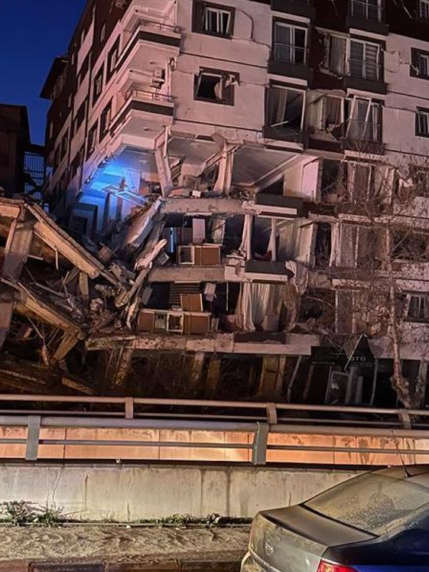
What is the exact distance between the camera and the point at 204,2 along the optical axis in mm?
29115

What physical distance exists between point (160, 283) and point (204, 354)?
3567 millimetres

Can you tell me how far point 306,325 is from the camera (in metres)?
30.0

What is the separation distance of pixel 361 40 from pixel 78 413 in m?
27.5

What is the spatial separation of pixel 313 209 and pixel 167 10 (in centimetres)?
1070

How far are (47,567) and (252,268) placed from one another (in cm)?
2232

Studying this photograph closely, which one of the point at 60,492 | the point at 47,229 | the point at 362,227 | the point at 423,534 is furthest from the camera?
the point at 362,227

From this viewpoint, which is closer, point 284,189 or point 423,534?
point 423,534

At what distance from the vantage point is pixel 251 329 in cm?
2959

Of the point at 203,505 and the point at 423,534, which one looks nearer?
the point at 423,534

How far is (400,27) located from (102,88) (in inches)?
594

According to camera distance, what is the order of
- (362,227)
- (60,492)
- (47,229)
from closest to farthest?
(60,492)
(47,229)
(362,227)

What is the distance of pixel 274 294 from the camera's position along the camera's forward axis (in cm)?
3075

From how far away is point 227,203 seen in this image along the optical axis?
95.7ft

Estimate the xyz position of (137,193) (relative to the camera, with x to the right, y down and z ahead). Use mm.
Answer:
(-3576, -4266, 31565)

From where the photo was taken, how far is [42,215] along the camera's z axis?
23.5m

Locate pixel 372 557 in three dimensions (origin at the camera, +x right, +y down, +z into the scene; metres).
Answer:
(1.07, 1.83, 4.77)

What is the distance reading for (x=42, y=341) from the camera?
24.6 m

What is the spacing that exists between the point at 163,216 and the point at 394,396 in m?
15.5

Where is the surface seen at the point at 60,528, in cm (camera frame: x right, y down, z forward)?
(-209, 327, 936)

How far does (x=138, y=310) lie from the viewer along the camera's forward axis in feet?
85.5

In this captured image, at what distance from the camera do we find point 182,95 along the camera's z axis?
28.0 meters

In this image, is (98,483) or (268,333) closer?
(98,483)
